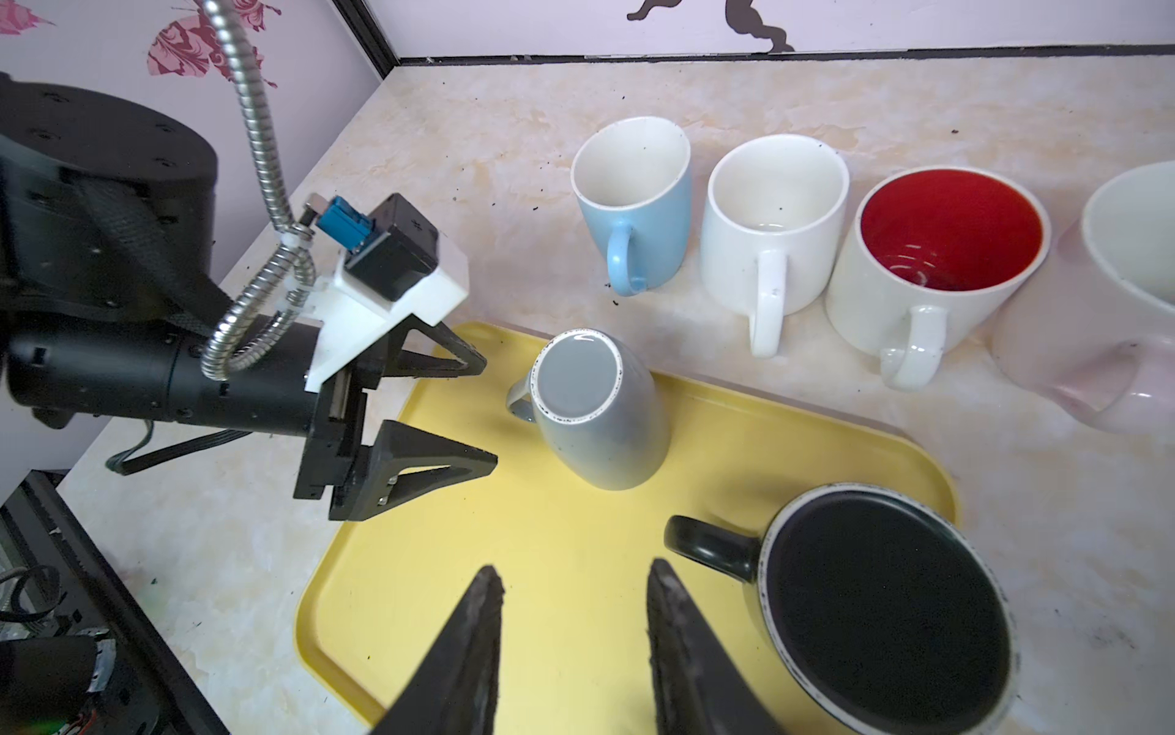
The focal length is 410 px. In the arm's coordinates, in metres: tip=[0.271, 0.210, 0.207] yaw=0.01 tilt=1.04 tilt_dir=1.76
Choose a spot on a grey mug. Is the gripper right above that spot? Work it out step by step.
Grey mug: at (589, 396)
Where the gripper would land: (665, 613)
Offset right in the picture ≈ -0.019 m
Offset up in the picture ≈ 0.090 m
Picture right, in the arm's axes = (cos(yaw), sin(yaw)) = (cos(0.01), sin(0.01)) = (1.000, 0.010)
Picture up, in the arm's axes = (-sin(yaw), cos(yaw)) = (-0.010, 1.000)
Move = offset right × picture right + offset up × picture up = -0.019 × (1.000, 0.010) + 0.090 × (-0.010, 1.000) = (-0.020, 0.090) m
New position = tip + move = (0.271, 0.210) + (-0.020, 0.090) = (0.251, 0.300) m
Length of the move = √((-0.020)² + 0.090²) = 0.092 m
Lined up (within 0.02 m)? 0.092 ≥ 0.02, so no
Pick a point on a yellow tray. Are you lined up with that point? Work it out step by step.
Yellow tray: at (569, 539)
Where the gripper would land: (665, 613)
Offset right in the picture ≈ -0.061 m
Offset up in the picture ≈ 0.041 m
Picture right, in the arm's axes = (cos(yaw), sin(yaw)) = (cos(0.01), sin(0.01)) = (1.000, 0.010)
Picture up, in the arm's axes = (-sin(yaw), cos(yaw)) = (-0.010, 1.000)
Move = offset right × picture right + offset up × picture up = -0.061 × (1.000, 0.010) + 0.041 × (-0.010, 1.000) = (-0.061, 0.040) m
New position = tip + move = (0.271, 0.210) + (-0.061, 0.040) = (0.210, 0.250) m
Length of the move = √((-0.061)² + 0.040²) = 0.073 m
Lined up (within 0.02 m)? 0.073 ≥ 0.02, so no
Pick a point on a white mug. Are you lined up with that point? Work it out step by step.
White mug: at (777, 192)
Where the gripper would land: (665, 613)
Offset right in the picture ≈ 0.113 m
Offset up in the picture ≈ 0.241 m
Picture right, in the arm's axes = (cos(yaw), sin(yaw)) = (cos(0.01), sin(0.01)) = (1.000, 0.010)
Picture up, in the arm's axes = (-sin(yaw), cos(yaw)) = (-0.010, 1.000)
Move = offset right × picture right + offset up × picture up = 0.113 × (1.000, 0.010) + 0.241 × (-0.010, 1.000) = (0.111, 0.242) m
New position = tip + move = (0.271, 0.210) + (0.111, 0.242) = (0.382, 0.452) m
Length of the move = √(0.111² + 0.242²) = 0.266 m
Lined up (within 0.02 m)? 0.266 ≥ 0.02, so no
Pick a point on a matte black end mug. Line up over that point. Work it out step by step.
Matte black end mug: at (883, 603)
Where the gripper would land: (665, 613)
Offset right in the picture ≈ 0.090 m
Offset up in the picture ≈ 0.000 m
Picture right, in the arm's axes = (cos(yaw), sin(yaw)) = (cos(0.01), sin(0.01)) = (1.000, 0.010)
Picture up, in the arm's axes = (-sin(yaw), cos(yaw)) = (-0.010, 1.000)
Move = offset right × picture right + offset up × picture up = 0.090 × (1.000, 0.010) + 0.000 × (-0.010, 1.000) = (0.090, 0.001) m
New position = tip + move = (0.271, 0.210) + (0.090, 0.001) = (0.361, 0.211) m
Length of the move = √(0.090² + 0.001²) = 0.090 m
Lined up before the move (within 0.02 m)? 0.090 ≥ 0.02, so no
